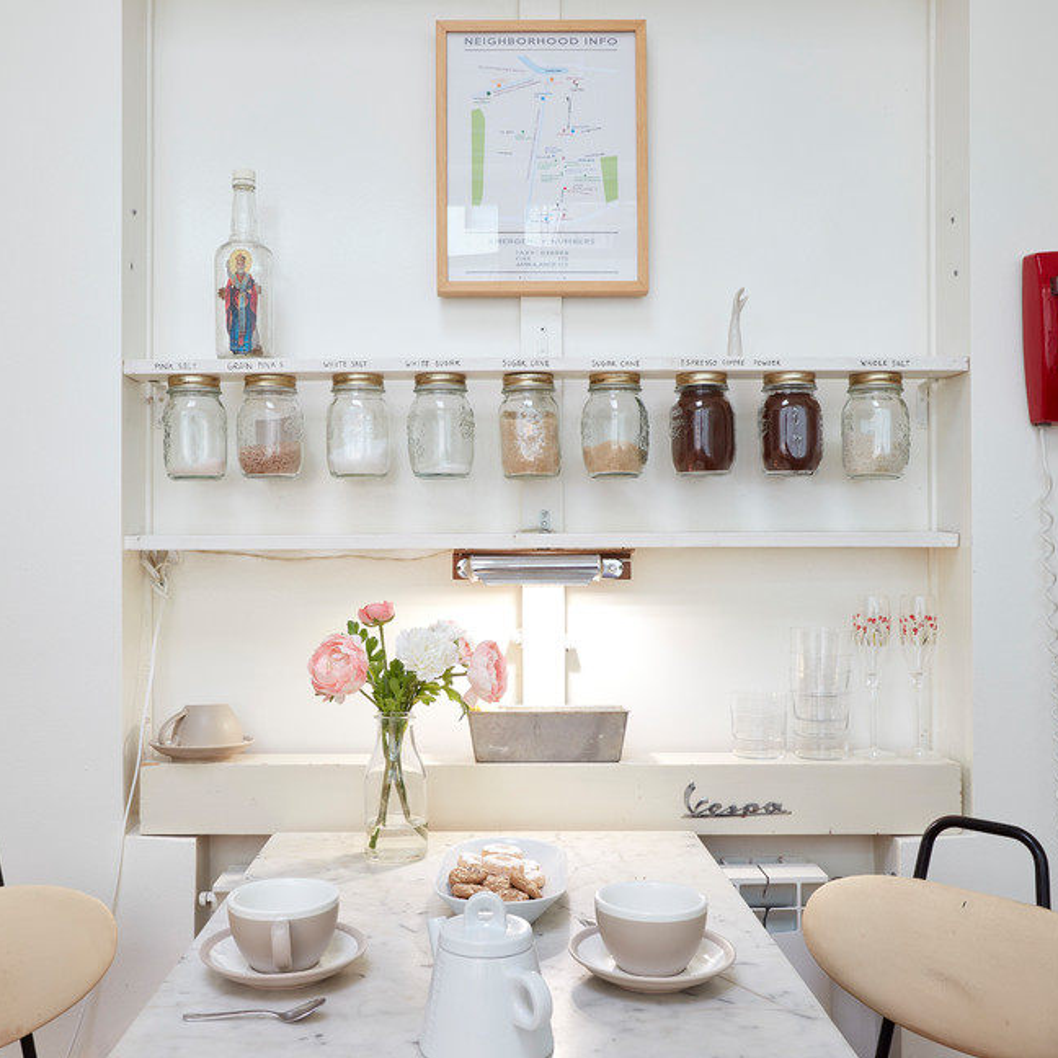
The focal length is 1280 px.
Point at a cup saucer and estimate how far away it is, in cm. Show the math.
Pixel: (247, 975)
Endpoints: (201, 960), (368, 947)
Size in pixels = √((368 - 201)² + (960 - 947)²) = 168 px
True size ≈ 16.3 cm
Depth = focal length × true size / size in pixels = 1280 × 16.3 / 168 = 124.2 cm
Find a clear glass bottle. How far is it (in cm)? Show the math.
Pixel: (244, 280)
Endpoints: (244, 170), (245, 355)
Size in pixels = √((245 - 244)² + (355 - 170)²) = 185 px
True size ≈ 24.2 cm
Depth = focal length × true size / size in pixels = 1280 × 24.2 / 185 = 167.4 cm
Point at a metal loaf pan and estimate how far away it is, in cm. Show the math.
Pixel: (549, 733)
Endpoints: (471, 735), (626, 732)
Size in pixels = √((626 - 471)² + (735 - 732)²) = 155 px
True size ≈ 20.3 cm
Depth = focal length × true size / size in pixels = 1280 × 20.3 / 155 = 167.6 cm
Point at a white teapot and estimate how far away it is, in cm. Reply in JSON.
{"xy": [485, 993], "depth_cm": 107.3}
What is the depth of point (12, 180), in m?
1.667
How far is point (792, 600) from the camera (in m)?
1.769
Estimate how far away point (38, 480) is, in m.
1.665
